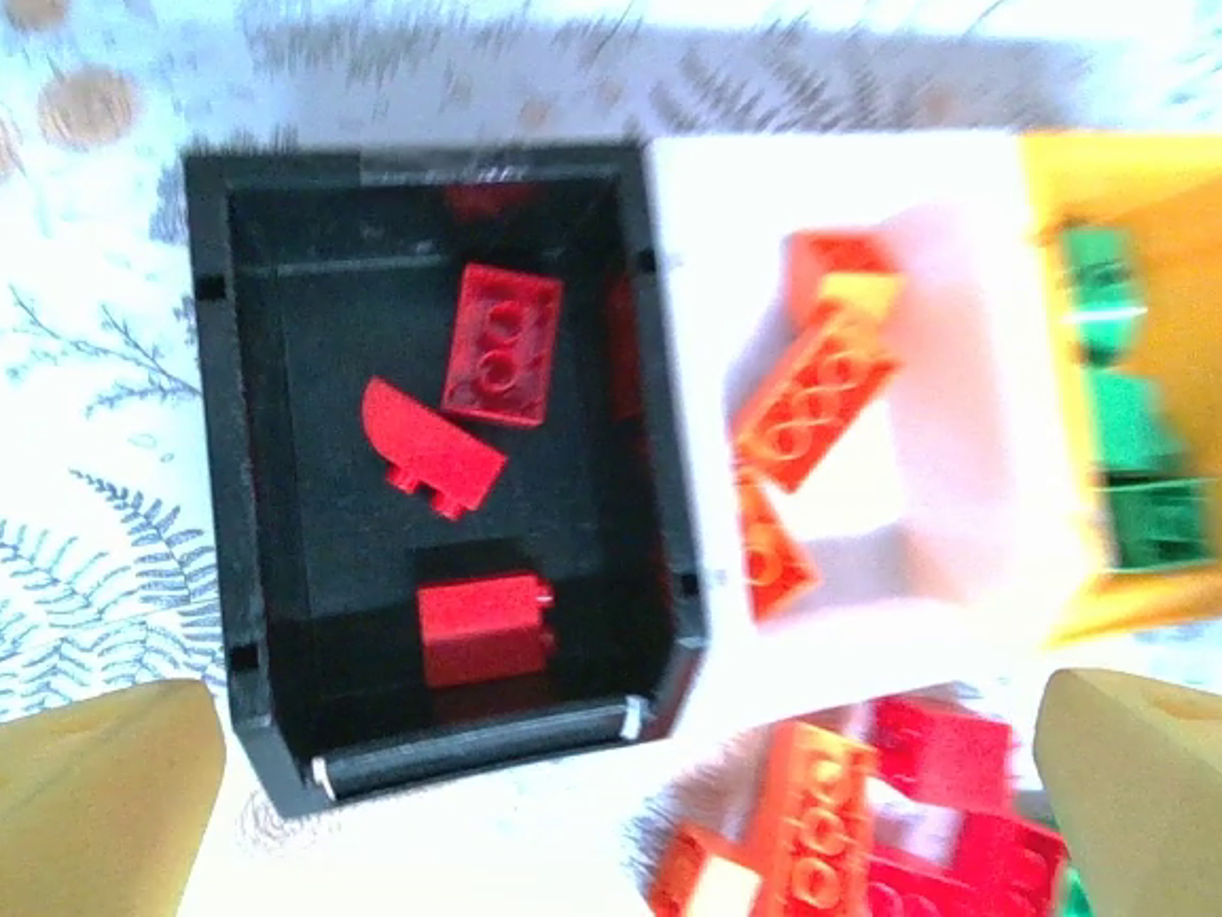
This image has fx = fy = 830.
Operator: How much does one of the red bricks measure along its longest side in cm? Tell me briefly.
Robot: Looks like 5.0 centimetres.
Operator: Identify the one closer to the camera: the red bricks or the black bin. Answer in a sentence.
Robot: The black bin is the nearer one.
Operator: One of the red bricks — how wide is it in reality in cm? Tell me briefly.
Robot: 3.4 centimetres or so.
